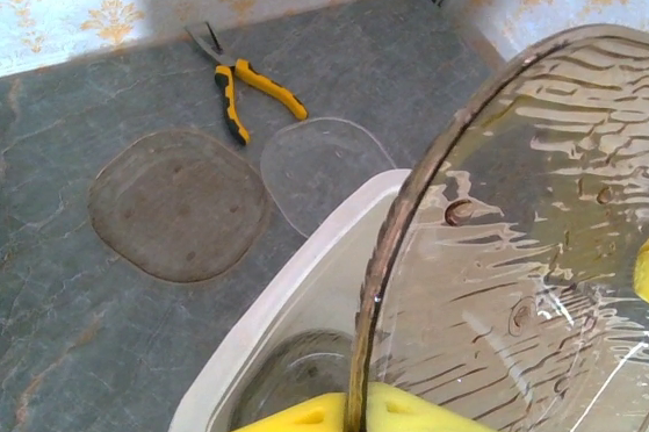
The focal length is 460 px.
Relative to the clearer plate near x=325, y=168, which way is the smoky plate near x=181, y=203 in the photo: right or left?
left
Is the width of the smoky plate near x=181, y=203 under 10 inches? Return a boolean.
True
